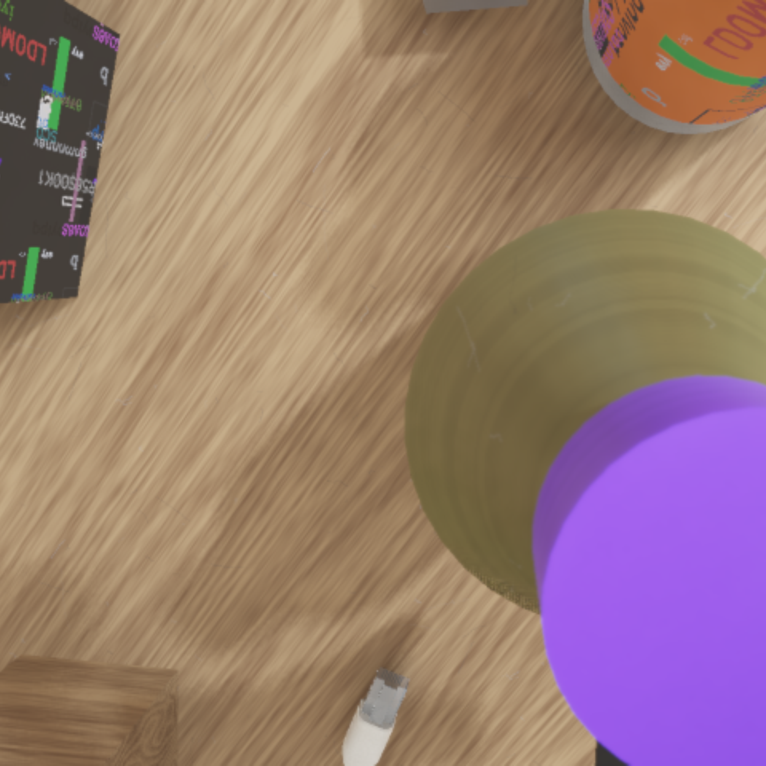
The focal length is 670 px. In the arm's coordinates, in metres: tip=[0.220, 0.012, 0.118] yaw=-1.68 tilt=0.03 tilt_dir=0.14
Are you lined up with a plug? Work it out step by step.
Plug: pixel (374, 718)
Going straight down, the gripper lands at: (572, 489)
Gap right in the image ≈ -0.068 m
Gap up in the image ≈ -0.081 m
Image right, in the arm's axes = (cos(yaw), sin(yaw)) = (cos(-1.68), sin(-1.68)) = (-0.109, -0.994)
Image up, in the arm's axes = (-sin(yaw), cos(yaw)) = (0.994, -0.109)
Move = gap right × image right + gap up × image up = -0.068 × (-0.109, -0.994) + (-0.081) × (0.994, -0.109) = (-0.073, 0.076) m
Goal = tip + move = (0.220, 0.012) + (-0.073, 0.076) = (0.147, 0.088) m
Length of the move = √((-0.073)² + 0.076²) = 0.105 m
Lined up (within 0.02 m)? 0.105 ≥ 0.02, so no
